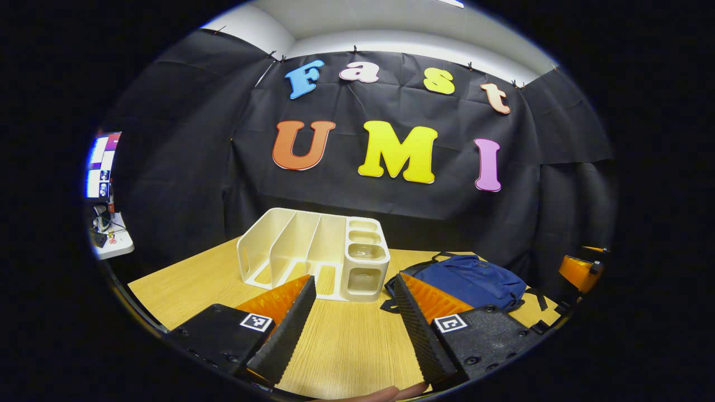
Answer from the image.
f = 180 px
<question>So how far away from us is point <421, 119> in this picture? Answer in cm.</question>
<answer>About 70.9 cm.</answer>
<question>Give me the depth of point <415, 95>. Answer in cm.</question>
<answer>Approximately 69.9 cm.</answer>
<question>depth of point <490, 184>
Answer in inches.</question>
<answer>Estimated at 26.1 in.</answer>
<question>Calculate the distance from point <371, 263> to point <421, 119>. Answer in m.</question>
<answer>About 0.746 m apart.</answer>
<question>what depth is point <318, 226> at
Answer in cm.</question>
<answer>It's roughly 51.5 cm from the lens.</answer>
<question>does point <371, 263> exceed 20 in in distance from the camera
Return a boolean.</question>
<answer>false</answer>
